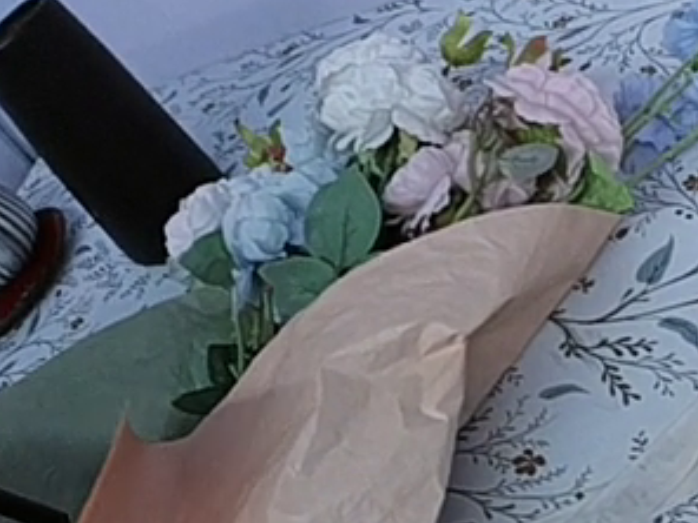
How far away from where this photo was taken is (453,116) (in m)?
0.396

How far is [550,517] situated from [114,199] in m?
0.383

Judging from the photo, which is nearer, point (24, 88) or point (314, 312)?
point (314, 312)

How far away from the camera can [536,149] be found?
369 mm

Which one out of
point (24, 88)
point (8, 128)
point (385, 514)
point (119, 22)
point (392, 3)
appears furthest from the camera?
point (8, 128)

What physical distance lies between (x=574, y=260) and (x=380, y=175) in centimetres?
10.8

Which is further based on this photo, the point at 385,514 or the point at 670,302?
the point at 670,302

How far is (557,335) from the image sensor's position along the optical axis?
0.386 m

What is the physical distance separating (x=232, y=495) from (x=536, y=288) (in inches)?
6.44

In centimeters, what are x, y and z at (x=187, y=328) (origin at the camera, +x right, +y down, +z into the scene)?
(-9.7, 3.8, 47.4)

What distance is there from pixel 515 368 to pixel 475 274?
77 millimetres

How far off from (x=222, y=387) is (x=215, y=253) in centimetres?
7.3

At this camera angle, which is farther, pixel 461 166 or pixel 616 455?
pixel 461 166

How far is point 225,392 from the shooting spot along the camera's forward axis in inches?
16.96

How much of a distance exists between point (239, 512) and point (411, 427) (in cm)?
7.8

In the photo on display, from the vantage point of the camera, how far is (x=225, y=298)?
481 mm

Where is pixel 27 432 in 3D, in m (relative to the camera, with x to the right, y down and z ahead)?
(-0.199, 0.098, 0.459)

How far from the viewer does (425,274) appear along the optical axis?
13.42 inches

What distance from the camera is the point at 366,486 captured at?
0.304m

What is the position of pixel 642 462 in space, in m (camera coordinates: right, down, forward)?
(0.123, 0.084, 0.315)

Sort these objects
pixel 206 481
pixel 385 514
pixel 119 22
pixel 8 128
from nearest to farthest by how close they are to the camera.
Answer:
pixel 385 514, pixel 206 481, pixel 119 22, pixel 8 128

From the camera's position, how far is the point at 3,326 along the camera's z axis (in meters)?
0.680

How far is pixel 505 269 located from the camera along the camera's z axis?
33.6cm
